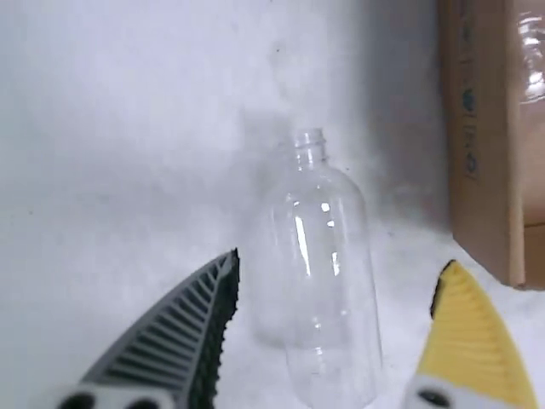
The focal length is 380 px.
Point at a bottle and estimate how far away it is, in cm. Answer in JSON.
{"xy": [311, 285], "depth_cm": 18.5}
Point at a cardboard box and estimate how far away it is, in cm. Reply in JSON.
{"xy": [496, 132], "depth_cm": 11.3}
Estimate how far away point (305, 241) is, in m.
0.180
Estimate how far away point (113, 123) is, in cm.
17.7
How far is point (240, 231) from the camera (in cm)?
18.2
